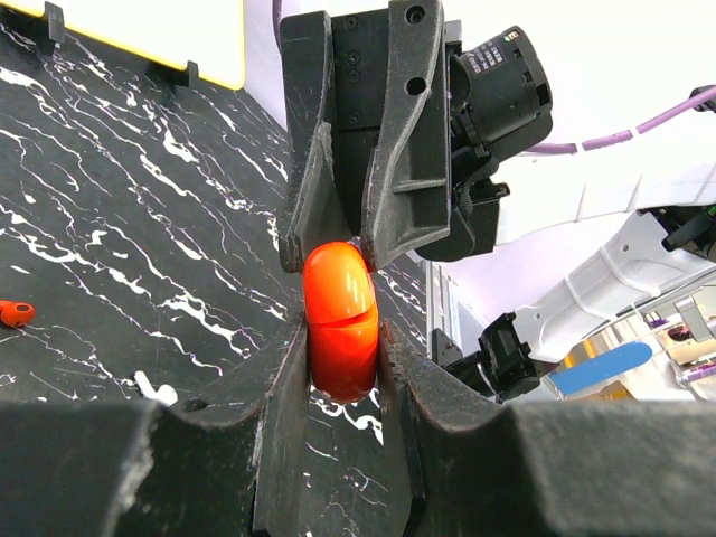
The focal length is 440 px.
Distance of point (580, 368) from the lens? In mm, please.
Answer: 2496 mm
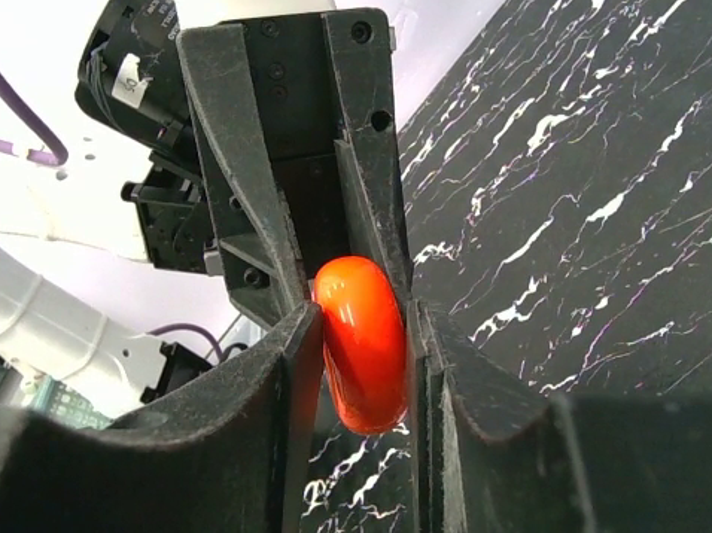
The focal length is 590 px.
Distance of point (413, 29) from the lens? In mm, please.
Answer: 687 mm
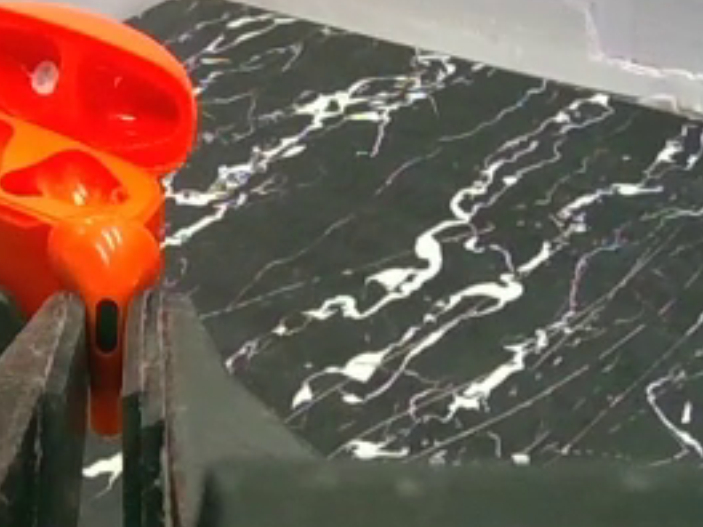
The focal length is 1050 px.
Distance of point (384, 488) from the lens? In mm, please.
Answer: 35 mm
